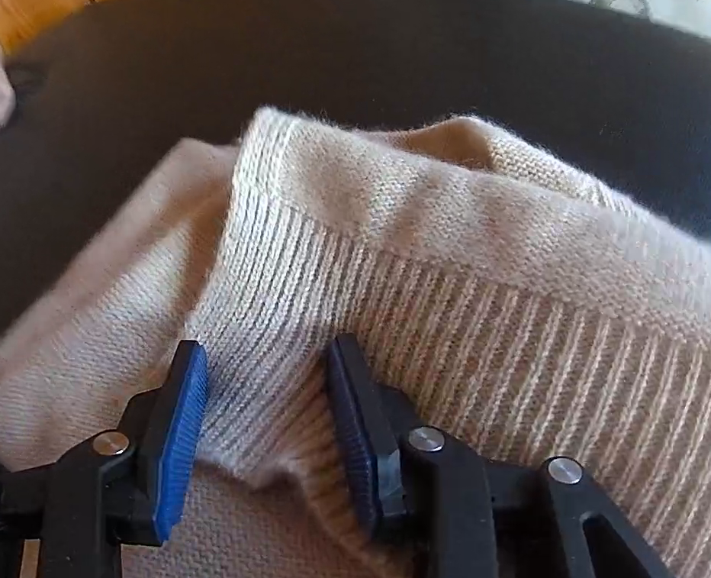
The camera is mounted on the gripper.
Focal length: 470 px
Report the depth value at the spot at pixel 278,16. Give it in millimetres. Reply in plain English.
The distance between the lens and the spot at pixel 278,16 is 322 millimetres.

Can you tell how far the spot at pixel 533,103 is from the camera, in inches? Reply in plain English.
The z-distance from the camera to the spot at pixel 533,103 is 8.3 inches.

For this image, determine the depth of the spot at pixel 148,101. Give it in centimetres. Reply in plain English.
The distance between the lens and the spot at pixel 148,101 is 27.2 centimetres.

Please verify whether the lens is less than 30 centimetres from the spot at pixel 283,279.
yes

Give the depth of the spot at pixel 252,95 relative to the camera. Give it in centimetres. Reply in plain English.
Seen from the camera, the spot at pixel 252,95 lies at a depth of 25.0 centimetres.

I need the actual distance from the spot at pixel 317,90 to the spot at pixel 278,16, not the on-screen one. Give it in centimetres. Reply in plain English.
In the real scene, the spot at pixel 317,90 and the spot at pixel 278,16 are separated by 13.7 centimetres, point to point.

